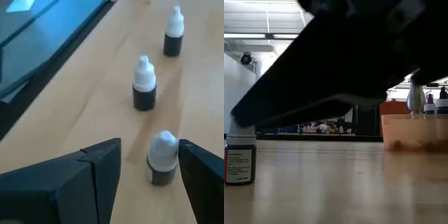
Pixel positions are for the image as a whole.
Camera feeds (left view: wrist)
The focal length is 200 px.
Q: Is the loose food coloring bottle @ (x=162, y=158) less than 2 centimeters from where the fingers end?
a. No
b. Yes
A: b. Yes
